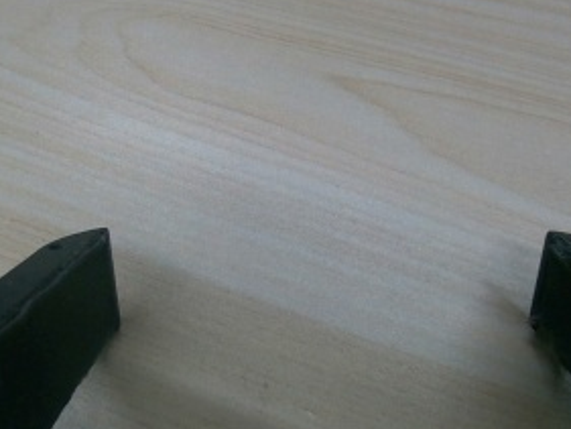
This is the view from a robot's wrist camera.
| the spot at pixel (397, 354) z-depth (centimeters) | 9.7 |
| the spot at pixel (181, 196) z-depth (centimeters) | 11.5 |
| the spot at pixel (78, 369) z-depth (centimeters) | 7.2 |
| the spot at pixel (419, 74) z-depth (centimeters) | 13.4 |
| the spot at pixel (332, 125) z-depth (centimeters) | 12.5 |
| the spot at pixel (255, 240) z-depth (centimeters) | 10.9 |
